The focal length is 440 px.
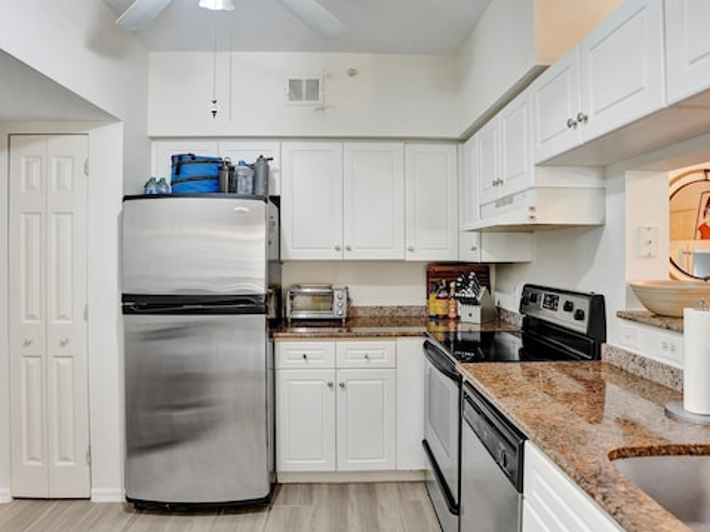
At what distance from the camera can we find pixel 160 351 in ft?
7.85

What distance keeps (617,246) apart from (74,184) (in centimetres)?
287

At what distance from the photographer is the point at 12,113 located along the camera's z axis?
2377 millimetres

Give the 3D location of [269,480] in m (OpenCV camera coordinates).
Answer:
(-0.49, 1.22, 2.46)

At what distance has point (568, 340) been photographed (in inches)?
83.9

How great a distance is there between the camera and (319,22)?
1.86 m

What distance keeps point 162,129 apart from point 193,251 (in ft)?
3.50

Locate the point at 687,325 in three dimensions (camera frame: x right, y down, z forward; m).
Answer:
(0.96, 0.17, 1.26)

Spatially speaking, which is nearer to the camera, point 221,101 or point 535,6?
point 535,6

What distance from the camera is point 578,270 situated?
7.13 feet

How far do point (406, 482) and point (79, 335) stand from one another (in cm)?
219

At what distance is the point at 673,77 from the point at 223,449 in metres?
2.51

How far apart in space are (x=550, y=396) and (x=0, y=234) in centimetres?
299

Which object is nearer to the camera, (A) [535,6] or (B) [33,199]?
(A) [535,6]

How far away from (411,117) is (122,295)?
213cm

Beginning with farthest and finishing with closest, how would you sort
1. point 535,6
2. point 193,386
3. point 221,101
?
1. point 221,101
2. point 193,386
3. point 535,6

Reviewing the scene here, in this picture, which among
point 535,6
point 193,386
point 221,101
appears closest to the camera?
point 535,6

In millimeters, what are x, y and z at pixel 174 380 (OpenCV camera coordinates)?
(-996, 630, 2389)

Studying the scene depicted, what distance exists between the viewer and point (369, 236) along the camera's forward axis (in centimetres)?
303

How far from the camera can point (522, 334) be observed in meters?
2.60

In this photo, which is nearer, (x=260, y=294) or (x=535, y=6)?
(x=535, y=6)

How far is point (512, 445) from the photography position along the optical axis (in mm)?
1308

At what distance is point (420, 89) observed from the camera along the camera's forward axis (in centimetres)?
300
